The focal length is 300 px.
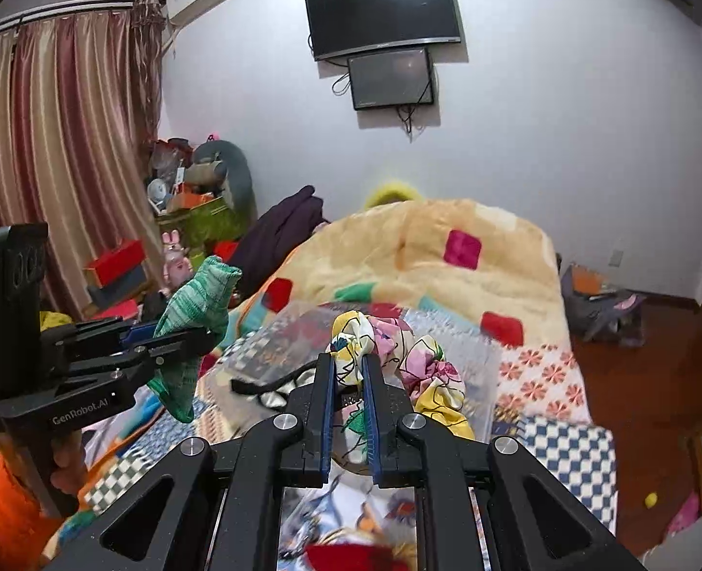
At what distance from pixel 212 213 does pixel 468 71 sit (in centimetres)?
156.6

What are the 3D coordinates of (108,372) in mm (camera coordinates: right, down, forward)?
(-121, 43, 109)

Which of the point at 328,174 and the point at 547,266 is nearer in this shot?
the point at 547,266

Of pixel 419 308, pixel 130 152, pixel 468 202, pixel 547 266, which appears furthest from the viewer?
pixel 130 152

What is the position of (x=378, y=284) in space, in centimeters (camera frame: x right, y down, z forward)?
(5.6, -0.3, 61.6)

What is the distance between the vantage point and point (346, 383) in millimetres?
111

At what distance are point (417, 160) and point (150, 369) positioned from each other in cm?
148.5

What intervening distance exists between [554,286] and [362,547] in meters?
0.670

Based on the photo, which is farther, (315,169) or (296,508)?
(315,169)

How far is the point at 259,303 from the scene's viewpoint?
0.734m

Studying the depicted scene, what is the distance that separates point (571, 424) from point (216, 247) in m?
1.379

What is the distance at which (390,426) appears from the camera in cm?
7.6

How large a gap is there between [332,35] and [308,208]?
38.42 inches

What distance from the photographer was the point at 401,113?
1.281 m

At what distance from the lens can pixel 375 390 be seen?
94 mm

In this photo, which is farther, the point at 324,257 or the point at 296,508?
the point at 324,257

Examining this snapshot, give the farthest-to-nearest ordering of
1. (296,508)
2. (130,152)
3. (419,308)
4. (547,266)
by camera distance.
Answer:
1. (130,152)
2. (547,266)
3. (419,308)
4. (296,508)

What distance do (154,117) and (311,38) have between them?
136.0cm

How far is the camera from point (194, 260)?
3.449ft

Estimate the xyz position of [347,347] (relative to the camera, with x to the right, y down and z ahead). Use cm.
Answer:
(-0.1, 2.5, 12.1)

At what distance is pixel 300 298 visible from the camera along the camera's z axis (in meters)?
0.717

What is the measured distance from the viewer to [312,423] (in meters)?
0.078

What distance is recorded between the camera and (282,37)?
122.5 centimetres
